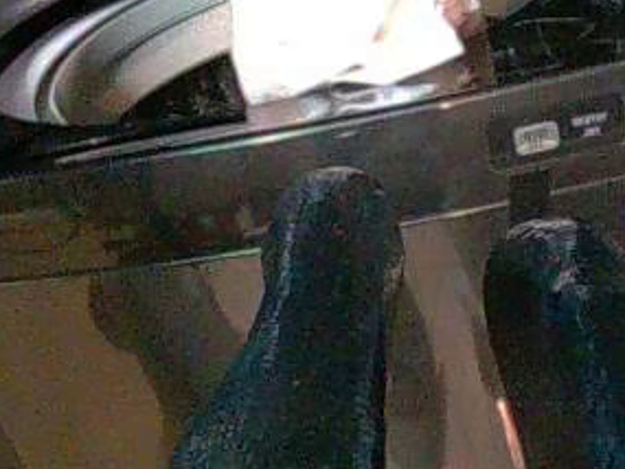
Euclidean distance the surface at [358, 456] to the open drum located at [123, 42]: 683 mm.
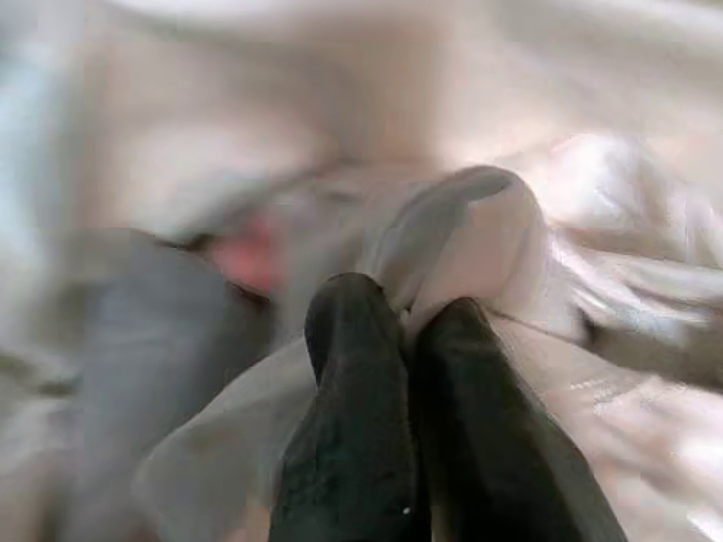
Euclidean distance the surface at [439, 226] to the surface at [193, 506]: 58 mm.
